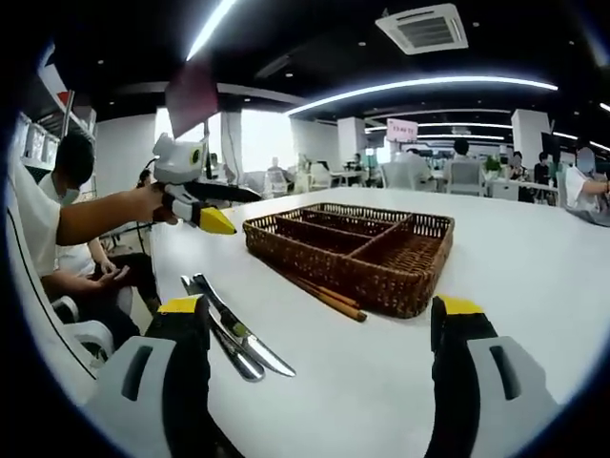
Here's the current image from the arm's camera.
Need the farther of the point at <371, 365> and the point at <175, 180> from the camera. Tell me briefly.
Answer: The point at <175, 180>, I'd say.
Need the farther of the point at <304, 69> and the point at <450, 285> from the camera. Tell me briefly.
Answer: The point at <304, 69>, I'd say.
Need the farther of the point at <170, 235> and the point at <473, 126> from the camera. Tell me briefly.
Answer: The point at <473, 126>, I'd say.
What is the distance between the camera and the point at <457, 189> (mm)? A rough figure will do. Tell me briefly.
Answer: About 1945 mm from the camera.
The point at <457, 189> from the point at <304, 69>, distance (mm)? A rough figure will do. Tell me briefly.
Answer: About 3349 mm, straight-line.
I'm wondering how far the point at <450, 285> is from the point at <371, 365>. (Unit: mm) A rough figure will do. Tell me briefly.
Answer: ~159 mm
